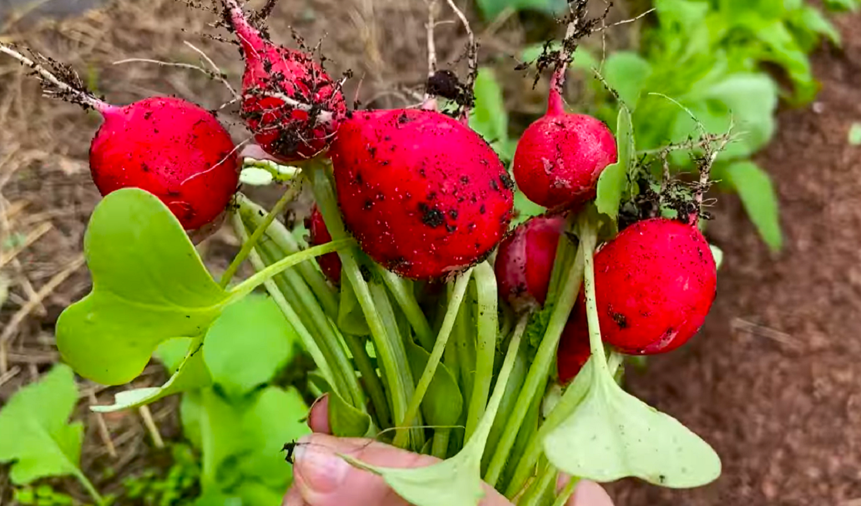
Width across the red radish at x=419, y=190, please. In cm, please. About 4.1 cm.
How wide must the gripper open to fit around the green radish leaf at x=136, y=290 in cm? About 3.8 cm.
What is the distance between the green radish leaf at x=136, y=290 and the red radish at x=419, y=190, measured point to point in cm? About 6.2 cm.
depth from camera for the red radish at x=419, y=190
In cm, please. About 27.3 cm.
